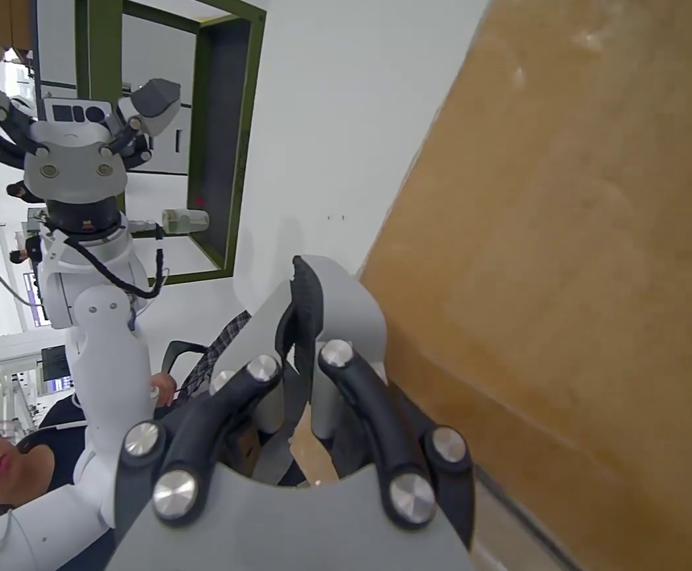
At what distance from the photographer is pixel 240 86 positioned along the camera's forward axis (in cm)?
70.7

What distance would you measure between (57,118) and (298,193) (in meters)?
0.255

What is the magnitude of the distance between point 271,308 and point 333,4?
1.149 feet

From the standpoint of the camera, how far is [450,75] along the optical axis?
241 millimetres

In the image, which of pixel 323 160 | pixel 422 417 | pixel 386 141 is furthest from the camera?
pixel 323 160

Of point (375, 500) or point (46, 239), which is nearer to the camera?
point (375, 500)

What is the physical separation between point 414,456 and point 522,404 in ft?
0.119

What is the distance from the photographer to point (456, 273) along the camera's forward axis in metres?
0.091

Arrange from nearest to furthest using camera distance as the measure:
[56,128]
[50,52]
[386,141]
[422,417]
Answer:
[422,417] < [56,128] < [386,141] < [50,52]

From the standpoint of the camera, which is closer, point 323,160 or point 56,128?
point 56,128

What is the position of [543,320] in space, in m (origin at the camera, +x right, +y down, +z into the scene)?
(0.046, 0.008, 0.078)

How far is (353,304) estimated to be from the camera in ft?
0.325

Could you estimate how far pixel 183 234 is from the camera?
102.6cm

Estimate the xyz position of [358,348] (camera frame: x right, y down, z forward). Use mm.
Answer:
(3, 19, 96)

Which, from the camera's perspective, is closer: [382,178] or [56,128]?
[56,128]

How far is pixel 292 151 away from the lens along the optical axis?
38.6 centimetres

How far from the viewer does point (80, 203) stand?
221mm

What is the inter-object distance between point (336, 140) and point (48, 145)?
0.831 ft

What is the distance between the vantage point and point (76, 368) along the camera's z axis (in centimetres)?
28.8

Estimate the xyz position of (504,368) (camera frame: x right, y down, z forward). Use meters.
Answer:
(0.041, 0.022, 0.086)

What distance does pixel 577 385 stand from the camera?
0.075 metres

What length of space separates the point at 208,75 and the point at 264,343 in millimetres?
1021
